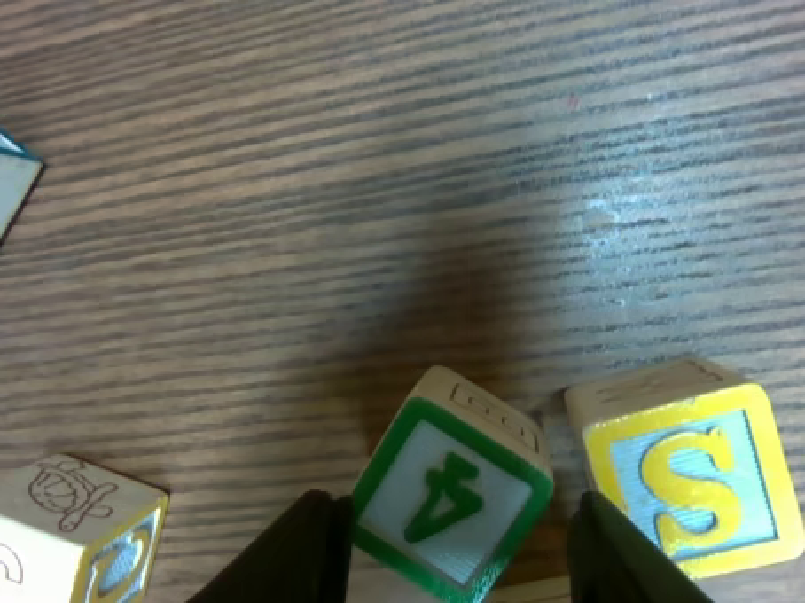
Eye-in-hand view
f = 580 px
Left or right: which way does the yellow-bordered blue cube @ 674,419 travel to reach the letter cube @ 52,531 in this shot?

left

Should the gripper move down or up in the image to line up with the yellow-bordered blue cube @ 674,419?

up

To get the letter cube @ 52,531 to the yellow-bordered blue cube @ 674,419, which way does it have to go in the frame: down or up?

up

